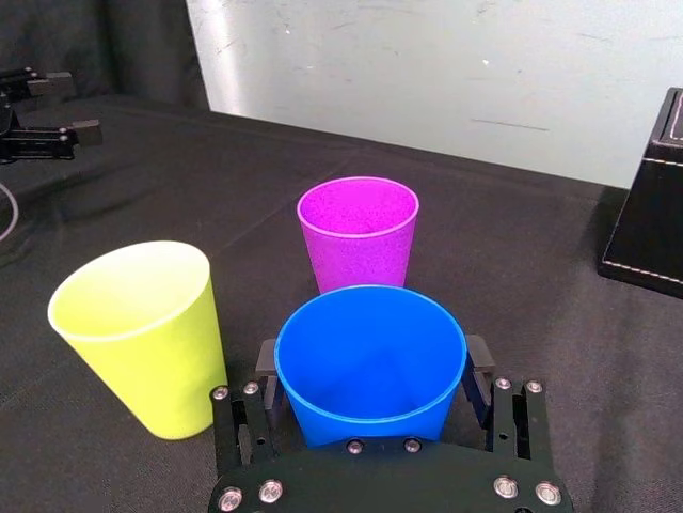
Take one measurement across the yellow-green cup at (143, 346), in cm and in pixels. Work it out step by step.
Physical span ≈ 5.9 cm
Opposite edges: (104, 383), (210, 284)
Span in pixels = √((210 − 104)² + (383 − 284)²) = 145 px
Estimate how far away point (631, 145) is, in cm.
57.8
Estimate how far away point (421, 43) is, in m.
0.676
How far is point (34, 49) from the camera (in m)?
0.671
